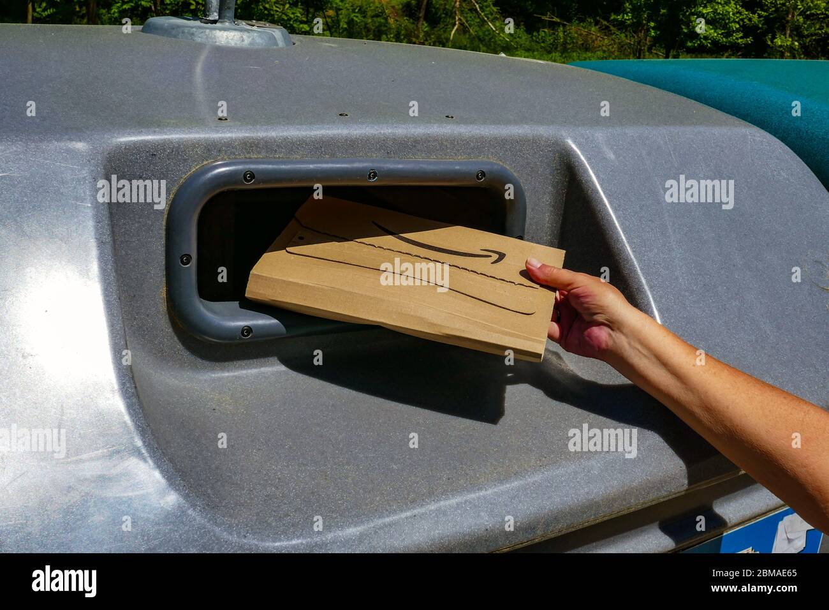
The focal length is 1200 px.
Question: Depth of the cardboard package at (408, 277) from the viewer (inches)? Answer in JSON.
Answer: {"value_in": 50.5}

